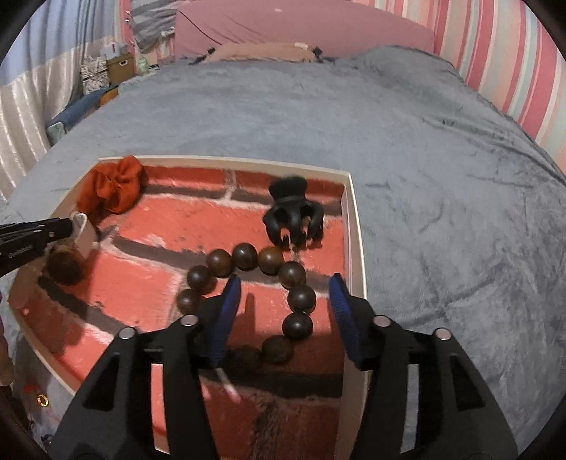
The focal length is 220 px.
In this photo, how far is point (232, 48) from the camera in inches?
41.88

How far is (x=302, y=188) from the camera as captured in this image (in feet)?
0.565

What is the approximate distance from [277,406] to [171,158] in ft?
0.808

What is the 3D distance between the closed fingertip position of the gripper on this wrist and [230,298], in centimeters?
4.1

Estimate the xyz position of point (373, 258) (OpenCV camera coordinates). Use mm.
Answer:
(79, 29, 179)

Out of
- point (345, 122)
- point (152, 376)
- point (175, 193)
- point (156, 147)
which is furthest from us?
point (345, 122)

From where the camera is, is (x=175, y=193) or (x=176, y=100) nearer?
(x=175, y=193)

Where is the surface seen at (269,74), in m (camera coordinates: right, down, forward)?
(-0.048, -0.532, 0.639)

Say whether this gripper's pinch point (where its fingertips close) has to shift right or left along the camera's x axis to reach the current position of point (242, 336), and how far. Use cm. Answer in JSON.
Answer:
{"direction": "left", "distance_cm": 2.8}

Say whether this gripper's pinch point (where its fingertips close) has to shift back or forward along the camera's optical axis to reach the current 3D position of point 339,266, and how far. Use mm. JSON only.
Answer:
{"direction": "forward", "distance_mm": 39}

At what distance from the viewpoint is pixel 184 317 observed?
0.078 m

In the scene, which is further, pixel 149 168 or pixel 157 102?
pixel 157 102

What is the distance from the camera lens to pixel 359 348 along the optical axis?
0.066 metres

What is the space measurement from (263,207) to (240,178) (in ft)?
0.136

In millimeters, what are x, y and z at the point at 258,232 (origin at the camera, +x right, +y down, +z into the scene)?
(-22, 6, 189)

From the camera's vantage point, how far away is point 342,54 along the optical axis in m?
1.133

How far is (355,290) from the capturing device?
0.444 feet

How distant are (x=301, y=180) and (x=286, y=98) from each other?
37.3cm

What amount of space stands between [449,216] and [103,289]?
382mm

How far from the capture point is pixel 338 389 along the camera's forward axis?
0.107m

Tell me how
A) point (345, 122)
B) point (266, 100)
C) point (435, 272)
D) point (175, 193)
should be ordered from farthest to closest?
point (266, 100) > point (345, 122) > point (175, 193) > point (435, 272)

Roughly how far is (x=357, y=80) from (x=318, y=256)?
0.863 metres

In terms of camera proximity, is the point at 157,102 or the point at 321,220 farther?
the point at 157,102

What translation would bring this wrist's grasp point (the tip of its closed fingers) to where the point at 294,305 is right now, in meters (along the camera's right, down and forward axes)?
(0.006, 0.015, 0.005)

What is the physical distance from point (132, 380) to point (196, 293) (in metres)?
0.091

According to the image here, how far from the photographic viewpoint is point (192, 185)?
22.6 centimetres

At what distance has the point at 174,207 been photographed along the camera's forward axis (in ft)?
0.667
